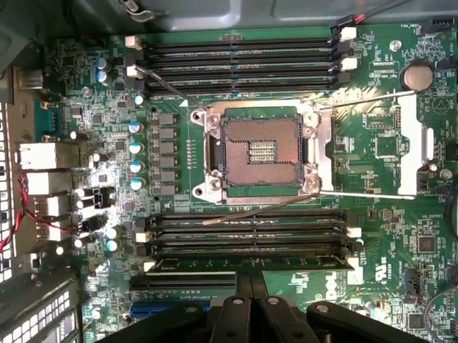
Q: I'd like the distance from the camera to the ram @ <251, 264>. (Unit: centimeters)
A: 19.3 centimeters.
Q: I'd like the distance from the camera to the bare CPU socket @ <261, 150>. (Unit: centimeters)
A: 20.8 centimeters.
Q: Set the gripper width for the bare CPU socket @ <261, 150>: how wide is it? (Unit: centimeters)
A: 5.7 centimeters.
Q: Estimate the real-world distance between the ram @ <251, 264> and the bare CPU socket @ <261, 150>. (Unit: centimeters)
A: 8.1 centimeters.
